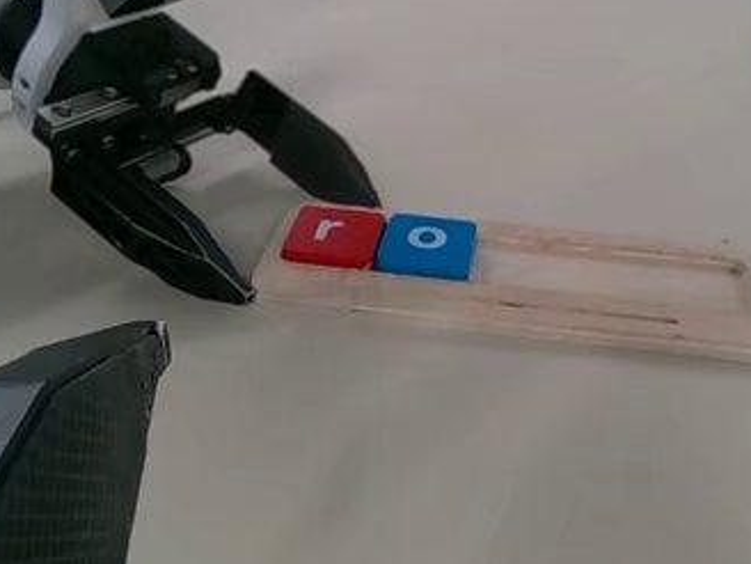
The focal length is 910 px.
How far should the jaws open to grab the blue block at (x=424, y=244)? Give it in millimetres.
I'd estimate 34 mm.
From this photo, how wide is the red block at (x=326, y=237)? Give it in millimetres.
Close to 34 mm.
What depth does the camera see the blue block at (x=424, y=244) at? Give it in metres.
Around 0.328 m.
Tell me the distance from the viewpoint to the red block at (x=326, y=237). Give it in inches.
Depth: 13.0 in.
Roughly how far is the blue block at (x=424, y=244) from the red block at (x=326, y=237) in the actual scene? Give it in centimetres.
My estimate is 3.6 cm.
